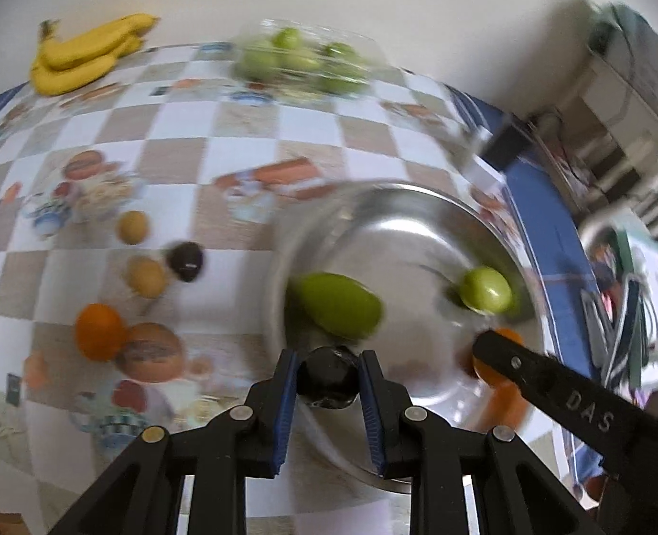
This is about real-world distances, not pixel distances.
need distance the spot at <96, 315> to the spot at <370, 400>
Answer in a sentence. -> My estimate is 16.0 cm.
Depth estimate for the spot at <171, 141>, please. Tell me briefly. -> Estimated at 23.5 cm.
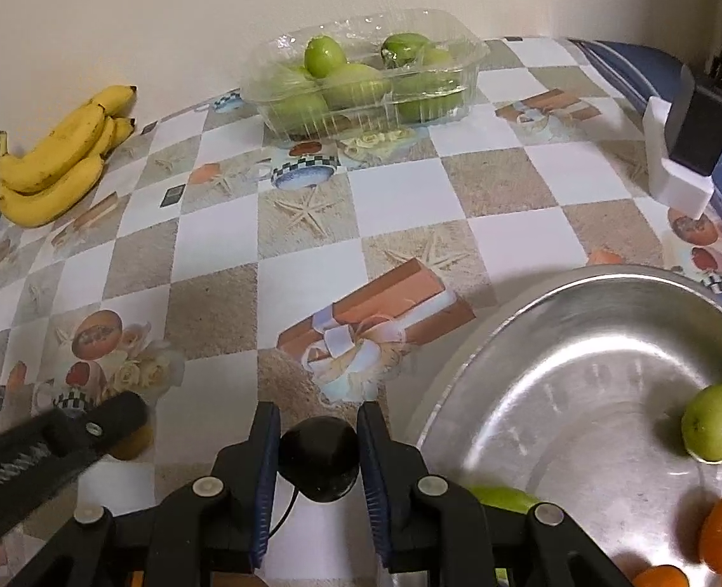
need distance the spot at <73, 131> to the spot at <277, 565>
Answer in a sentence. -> My estimate is 43.2 cm.
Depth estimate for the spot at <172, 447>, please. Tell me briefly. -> Estimated at 18.7 cm.
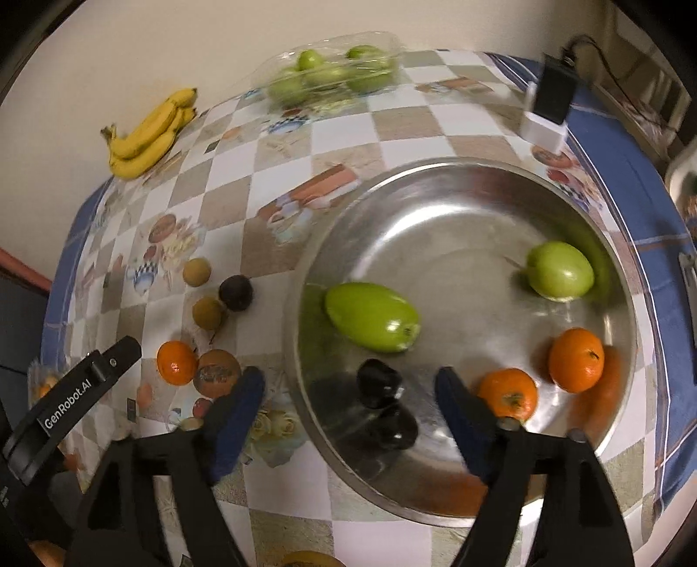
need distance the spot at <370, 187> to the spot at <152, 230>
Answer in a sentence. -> My estimate is 28.3 cm.
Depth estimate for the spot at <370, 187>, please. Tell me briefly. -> Estimated at 16.9 cm.
